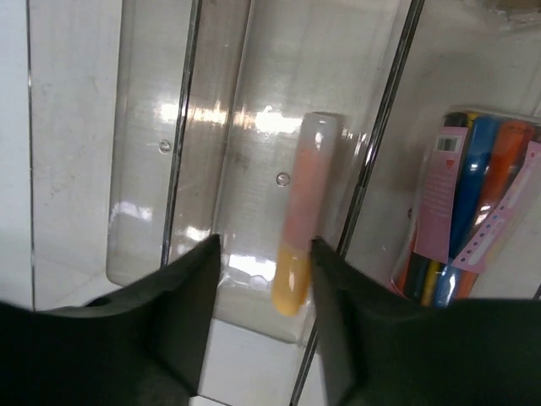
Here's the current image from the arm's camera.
**Question:** Give the lateral move that would center the gripper on the blue pen at x=485, y=126. Round it.
**Answer:** Best guess: 9 centimetres right.

**Question:** Current distance from fingertips to the orange-yellow marker at x=318, y=134? Round it.
**Answer:** Around 6 centimetres, I'd say.

**Question:** How far forward until the jaws are level with the blue pen at x=485, y=126? Round it.
**Answer:** 3 centimetres forward.

